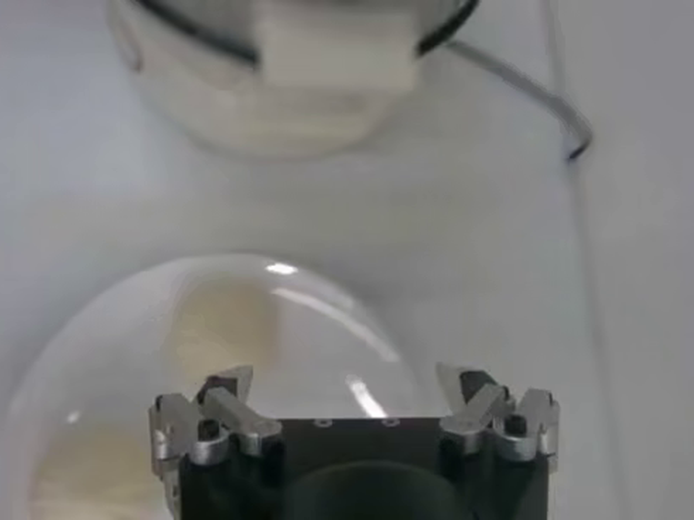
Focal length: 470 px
Prompt: Please tell me whether pixel (600,129) or pixel (7,379) is farther from the camera.
Response: Pixel (600,129)

Prompt: Compute the depth of pixel (14,423) in camera coordinates. A rough figure will do.
Response: 31 cm

Prompt: Which has more distance from the camera: pixel (184,286) or pixel (386,207)?
Response: Pixel (386,207)

